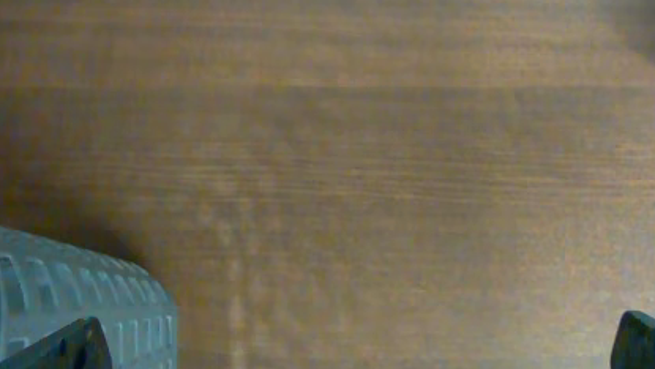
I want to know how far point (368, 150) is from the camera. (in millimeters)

453 millimeters

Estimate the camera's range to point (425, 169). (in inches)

17.5 inches

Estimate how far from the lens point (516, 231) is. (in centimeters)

42.5 centimeters

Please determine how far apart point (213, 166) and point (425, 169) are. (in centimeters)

18.8 centimeters

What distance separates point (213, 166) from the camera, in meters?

0.467 meters

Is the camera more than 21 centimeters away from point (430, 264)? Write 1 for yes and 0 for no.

1

